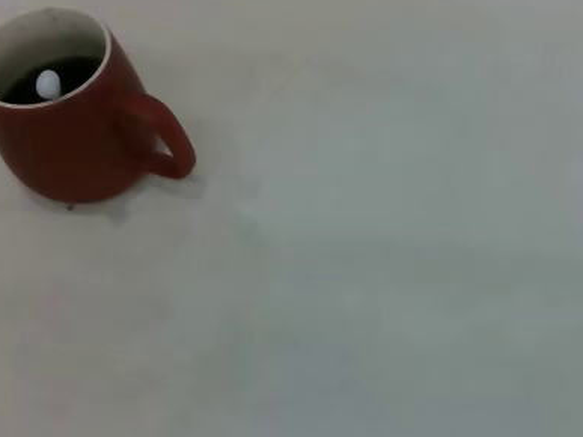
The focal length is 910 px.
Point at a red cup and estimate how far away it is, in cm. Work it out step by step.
Position in the image: (80, 146)
Endpoints: (8, 164), (133, 69)
Apparent size = sqrt((133 - 8)^2 + (164 - 69)^2) = 157 px
True size: about 9.6 cm
Distance from the camera = focal length * true size / apparent size = 910 * 9.6 / 157 = 55.6 cm
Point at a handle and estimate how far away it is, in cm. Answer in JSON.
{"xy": [148, 109], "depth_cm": 53.4}
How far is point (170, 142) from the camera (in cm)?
54.6
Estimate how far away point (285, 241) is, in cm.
55.9
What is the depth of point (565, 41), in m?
0.635
